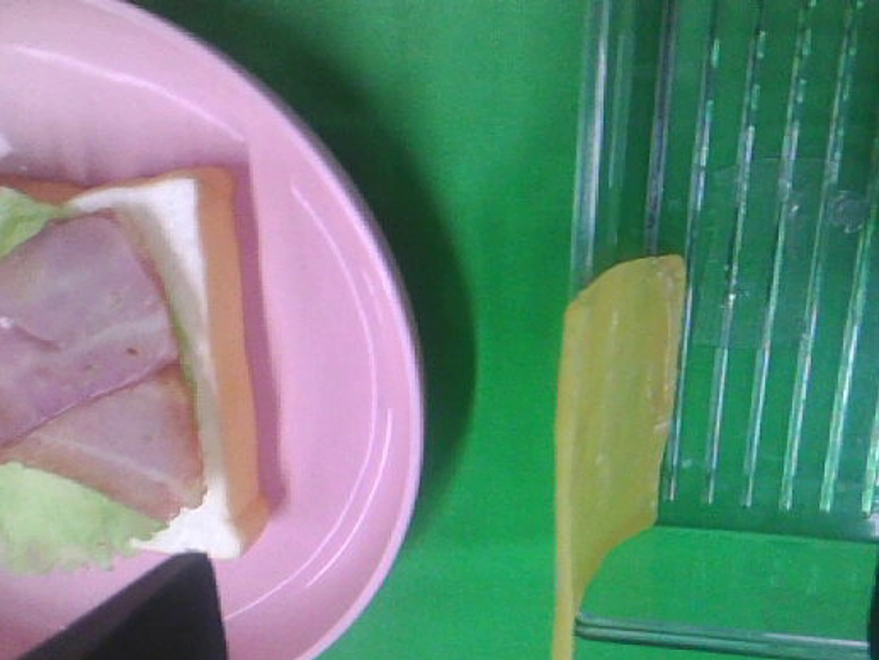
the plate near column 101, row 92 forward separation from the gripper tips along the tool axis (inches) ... 6
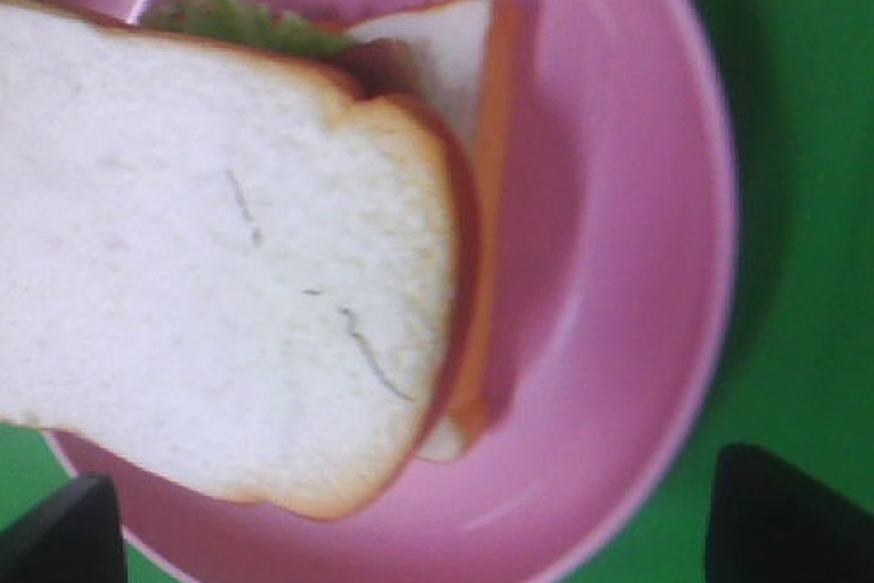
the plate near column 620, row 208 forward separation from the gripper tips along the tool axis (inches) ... 4
